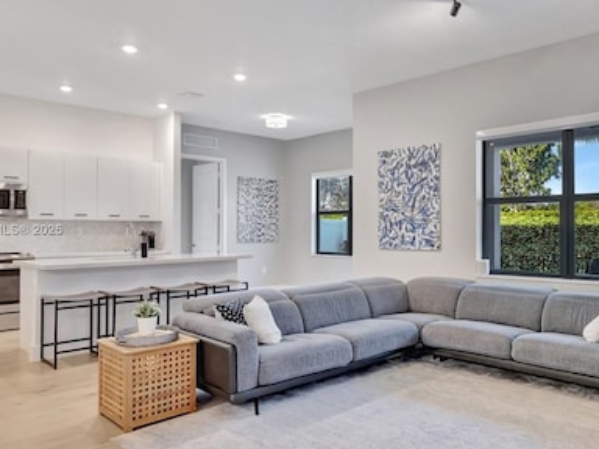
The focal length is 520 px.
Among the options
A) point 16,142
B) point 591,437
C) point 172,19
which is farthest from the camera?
point 16,142

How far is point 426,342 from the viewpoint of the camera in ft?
15.0

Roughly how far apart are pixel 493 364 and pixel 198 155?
6106mm

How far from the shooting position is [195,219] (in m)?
9.69

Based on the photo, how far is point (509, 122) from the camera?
4.98 meters

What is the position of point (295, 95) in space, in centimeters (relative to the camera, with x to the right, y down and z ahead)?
(-3, -167, 676)

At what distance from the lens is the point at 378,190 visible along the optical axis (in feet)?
20.7

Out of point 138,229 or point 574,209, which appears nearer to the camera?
point 574,209

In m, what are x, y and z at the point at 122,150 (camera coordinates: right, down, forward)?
(-2.57, -1.09, 8.00)

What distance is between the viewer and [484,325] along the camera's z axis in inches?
173

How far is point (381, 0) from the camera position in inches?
155

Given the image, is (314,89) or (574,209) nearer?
(574,209)

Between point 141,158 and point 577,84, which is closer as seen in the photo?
point 577,84

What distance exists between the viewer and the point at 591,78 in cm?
436

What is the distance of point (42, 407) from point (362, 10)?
378cm

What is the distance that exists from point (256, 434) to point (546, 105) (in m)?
3.87

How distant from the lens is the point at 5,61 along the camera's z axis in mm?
5703

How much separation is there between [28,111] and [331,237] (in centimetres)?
480

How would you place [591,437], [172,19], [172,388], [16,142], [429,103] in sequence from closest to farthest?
[591,437] < [172,388] < [172,19] < [429,103] < [16,142]

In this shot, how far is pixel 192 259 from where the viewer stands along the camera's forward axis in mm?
6164

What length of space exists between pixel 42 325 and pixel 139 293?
91 cm

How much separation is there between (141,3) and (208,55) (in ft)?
3.91

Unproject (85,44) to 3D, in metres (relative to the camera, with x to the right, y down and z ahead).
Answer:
(-1.97, -1.68, 5.11)
